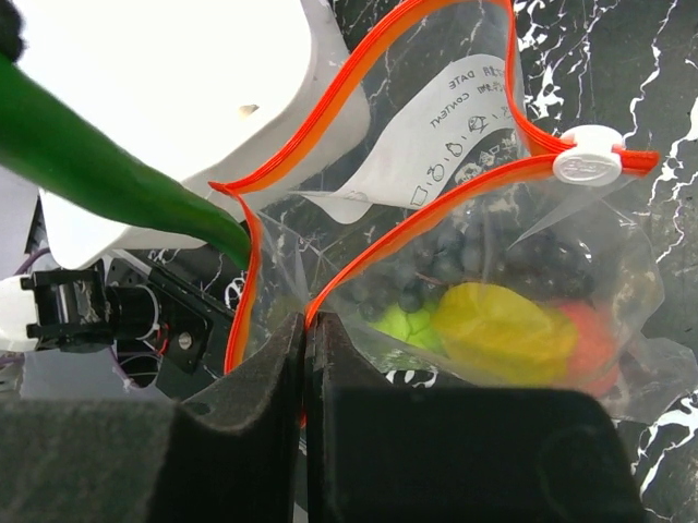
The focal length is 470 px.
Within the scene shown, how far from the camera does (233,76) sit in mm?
513

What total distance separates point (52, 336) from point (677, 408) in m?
0.504

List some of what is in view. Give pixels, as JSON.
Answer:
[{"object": "narrow orange-red zipper strip", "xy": [637, 160]}]

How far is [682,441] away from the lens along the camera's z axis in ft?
0.990

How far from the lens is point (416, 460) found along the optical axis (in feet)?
0.107

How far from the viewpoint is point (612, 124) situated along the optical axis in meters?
0.334

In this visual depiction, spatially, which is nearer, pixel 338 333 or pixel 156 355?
pixel 338 333

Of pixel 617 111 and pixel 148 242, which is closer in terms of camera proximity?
pixel 617 111

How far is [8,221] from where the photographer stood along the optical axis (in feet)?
2.257

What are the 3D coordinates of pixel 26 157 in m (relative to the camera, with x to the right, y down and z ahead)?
(-0.052, -0.017, 0.073)

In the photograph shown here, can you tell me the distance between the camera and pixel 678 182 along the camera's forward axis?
1.026ft

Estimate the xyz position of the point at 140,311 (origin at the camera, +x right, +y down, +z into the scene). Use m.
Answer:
(-0.236, 0.056, 0.524)

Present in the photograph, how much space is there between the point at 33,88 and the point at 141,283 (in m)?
0.540

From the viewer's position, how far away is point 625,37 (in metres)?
0.334

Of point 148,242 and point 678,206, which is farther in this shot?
point 148,242

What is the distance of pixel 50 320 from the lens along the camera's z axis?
0.434 meters

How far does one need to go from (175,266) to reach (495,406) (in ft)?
1.850

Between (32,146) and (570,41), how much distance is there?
1.242 ft
